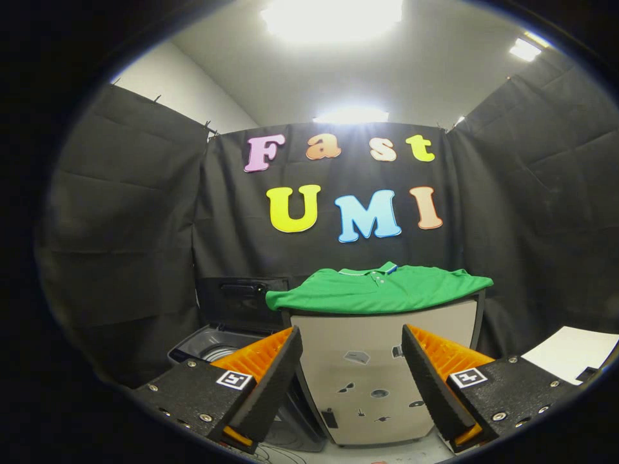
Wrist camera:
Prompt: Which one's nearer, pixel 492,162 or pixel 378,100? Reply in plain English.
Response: That's pixel 492,162.

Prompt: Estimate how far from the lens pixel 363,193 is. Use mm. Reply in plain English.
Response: Roughly 1147 mm from the viewpoint.

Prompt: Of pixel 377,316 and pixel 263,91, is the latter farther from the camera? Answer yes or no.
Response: yes

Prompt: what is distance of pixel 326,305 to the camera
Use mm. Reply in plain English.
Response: 322 mm or so.

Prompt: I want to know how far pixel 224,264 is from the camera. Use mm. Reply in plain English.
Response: Roughly 1105 mm from the viewpoint.

